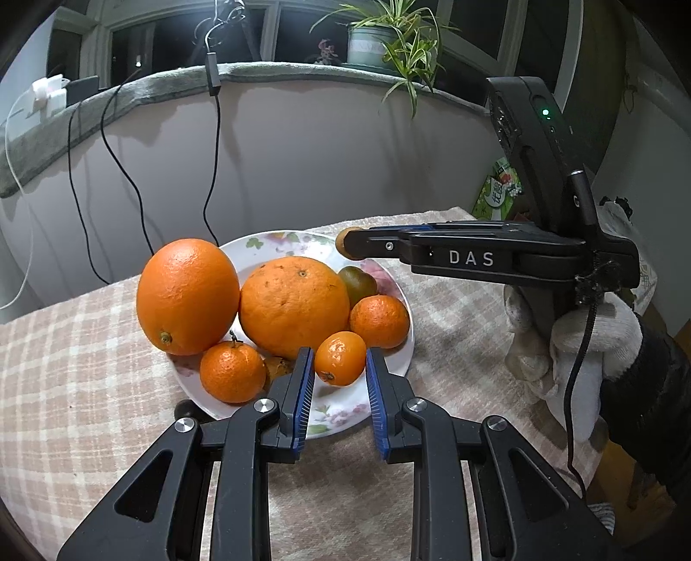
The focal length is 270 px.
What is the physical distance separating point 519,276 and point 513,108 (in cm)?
7.7

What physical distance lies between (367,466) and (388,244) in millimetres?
140

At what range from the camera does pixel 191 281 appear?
12.0 cm

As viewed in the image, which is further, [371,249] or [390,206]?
[390,206]

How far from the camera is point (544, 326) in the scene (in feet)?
0.372

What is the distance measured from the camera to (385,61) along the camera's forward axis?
0.309 m

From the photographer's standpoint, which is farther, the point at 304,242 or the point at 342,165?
the point at 342,165

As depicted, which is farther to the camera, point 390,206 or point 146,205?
point 390,206

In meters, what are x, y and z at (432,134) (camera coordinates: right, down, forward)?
(0.204, -0.337, 0.493)

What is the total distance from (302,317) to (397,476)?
0.392ft

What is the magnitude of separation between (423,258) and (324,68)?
37.8cm

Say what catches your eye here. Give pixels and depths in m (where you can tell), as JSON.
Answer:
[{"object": "green packet", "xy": [496, 190], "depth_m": 0.661}, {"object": "floral white plate", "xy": [344, 404], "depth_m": 0.146}, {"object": "small orange kumquat", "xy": [340, 358], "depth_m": 0.113}, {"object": "green-brown fruit", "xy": [358, 284], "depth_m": 0.193}, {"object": "potted plant", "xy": [380, 43]}]

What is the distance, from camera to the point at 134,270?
38.0 cm

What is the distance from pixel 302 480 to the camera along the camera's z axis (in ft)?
0.425

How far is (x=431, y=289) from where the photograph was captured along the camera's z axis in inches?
10.41

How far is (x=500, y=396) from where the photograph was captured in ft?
0.591

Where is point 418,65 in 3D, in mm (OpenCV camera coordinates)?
(109, -310, 263)

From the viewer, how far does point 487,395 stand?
18.1 centimetres
